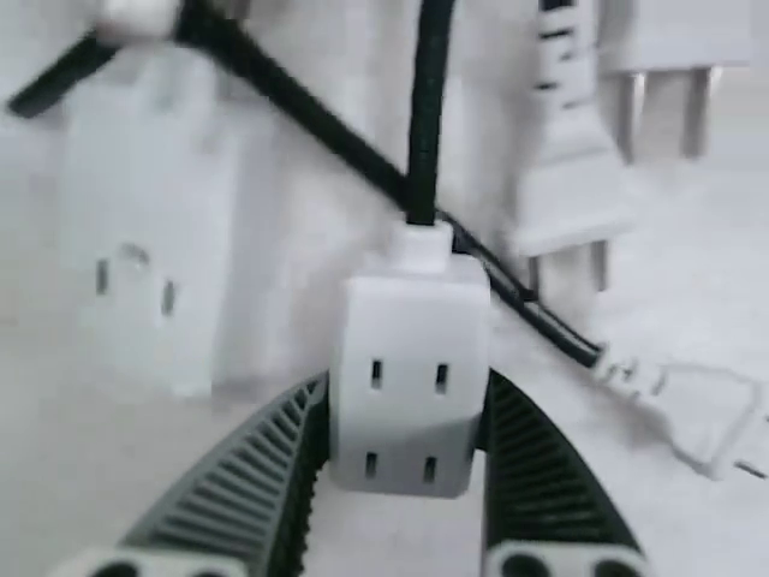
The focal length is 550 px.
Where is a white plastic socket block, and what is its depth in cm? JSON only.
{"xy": [410, 369], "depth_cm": 9.9}
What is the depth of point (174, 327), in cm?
9.9
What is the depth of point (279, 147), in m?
0.09
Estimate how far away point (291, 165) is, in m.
0.09
